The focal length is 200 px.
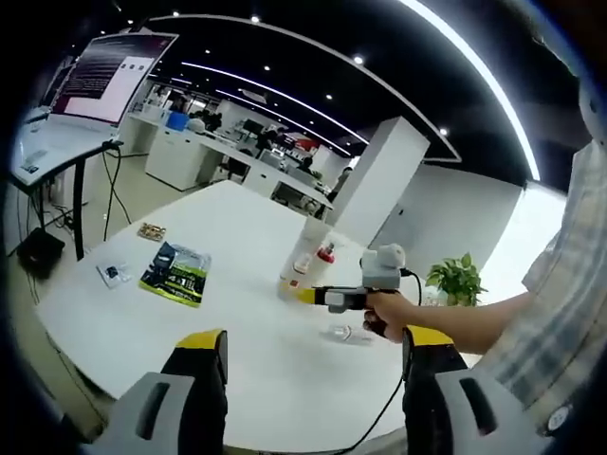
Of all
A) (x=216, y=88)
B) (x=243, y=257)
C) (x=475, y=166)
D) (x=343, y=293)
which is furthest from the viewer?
(x=216, y=88)

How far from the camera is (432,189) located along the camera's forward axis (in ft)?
9.77

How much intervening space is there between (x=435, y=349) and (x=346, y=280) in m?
0.64

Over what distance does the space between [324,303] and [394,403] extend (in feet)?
0.85

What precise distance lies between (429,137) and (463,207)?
1272mm

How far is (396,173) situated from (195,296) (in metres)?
3.03

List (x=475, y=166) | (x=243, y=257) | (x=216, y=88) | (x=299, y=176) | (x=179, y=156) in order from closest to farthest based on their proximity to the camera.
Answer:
(x=243, y=257) < (x=179, y=156) < (x=475, y=166) < (x=299, y=176) < (x=216, y=88)

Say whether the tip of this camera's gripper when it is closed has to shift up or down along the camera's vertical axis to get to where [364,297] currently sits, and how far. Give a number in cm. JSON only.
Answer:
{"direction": "down", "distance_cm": 3.8}

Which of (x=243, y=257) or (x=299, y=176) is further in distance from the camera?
(x=299, y=176)

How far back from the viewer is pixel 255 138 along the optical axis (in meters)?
4.64

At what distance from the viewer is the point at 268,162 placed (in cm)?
344.6

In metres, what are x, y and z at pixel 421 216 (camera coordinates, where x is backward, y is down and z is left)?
(-3.017, -0.400, -1.841)

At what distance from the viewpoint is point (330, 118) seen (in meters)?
4.28

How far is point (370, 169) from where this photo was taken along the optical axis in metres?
2.66

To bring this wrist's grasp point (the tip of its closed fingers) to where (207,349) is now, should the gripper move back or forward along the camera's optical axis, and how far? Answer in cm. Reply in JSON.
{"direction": "back", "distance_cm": 4.7}

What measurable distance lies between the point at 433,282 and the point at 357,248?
0.54 metres

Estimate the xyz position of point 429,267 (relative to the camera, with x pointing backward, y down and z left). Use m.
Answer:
(-2.529, 0.397, -1.683)

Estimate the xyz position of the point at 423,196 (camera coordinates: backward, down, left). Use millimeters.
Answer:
(-3130, -778, -1979)

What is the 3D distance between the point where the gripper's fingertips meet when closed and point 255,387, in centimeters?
18.6

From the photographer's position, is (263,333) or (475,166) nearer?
(263,333)

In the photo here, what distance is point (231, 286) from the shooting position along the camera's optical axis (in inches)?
14.58

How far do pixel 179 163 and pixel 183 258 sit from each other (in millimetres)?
2416

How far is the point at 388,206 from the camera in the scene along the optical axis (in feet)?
9.54

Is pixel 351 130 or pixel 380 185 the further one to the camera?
pixel 351 130

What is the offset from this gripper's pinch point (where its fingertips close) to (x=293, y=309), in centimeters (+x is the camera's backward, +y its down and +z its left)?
(-28.8, 9.8, 3.8)

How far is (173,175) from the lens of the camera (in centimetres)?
205.6

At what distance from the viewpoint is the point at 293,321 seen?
37.7cm
